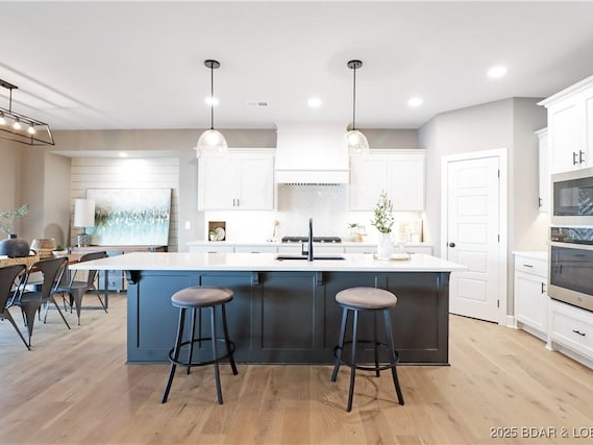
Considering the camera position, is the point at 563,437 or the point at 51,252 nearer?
the point at 563,437

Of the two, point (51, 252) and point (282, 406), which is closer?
point (282, 406)

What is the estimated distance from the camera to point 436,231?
454cm

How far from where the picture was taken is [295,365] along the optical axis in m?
2.73

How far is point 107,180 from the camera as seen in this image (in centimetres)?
590

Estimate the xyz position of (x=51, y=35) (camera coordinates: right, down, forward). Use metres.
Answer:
(-2.00, -1.52, 2.64)

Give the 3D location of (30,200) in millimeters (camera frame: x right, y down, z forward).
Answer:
(-4385, -360, 5352)

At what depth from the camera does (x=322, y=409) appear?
6.90ft

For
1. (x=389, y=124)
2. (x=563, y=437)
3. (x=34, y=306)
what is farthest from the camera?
(x=389, y=124)

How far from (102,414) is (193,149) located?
13.2 ft

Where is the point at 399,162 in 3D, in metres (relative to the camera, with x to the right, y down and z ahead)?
(1.62, -0.94, 4.90)

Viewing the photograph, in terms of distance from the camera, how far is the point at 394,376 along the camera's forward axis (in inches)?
84.8

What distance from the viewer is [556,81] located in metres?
3.36

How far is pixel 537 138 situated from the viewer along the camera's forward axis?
3.76 m

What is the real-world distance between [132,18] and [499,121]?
4.05 meters

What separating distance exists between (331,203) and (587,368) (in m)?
3.58

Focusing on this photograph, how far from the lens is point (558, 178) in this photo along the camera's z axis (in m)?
2.90

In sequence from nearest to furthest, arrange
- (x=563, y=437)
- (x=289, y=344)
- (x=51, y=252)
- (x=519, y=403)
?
(x=563, y=437)
(x=519, y=403)
(x=289, y=344)
(x=51, y=252)

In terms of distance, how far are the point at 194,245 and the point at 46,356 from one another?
2.16 meters

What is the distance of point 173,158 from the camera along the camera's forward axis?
19.0 feet

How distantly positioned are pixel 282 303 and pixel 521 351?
2403 mm

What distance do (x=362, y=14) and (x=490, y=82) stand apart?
1.98 metres

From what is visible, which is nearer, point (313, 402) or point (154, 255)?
point (313, 402)
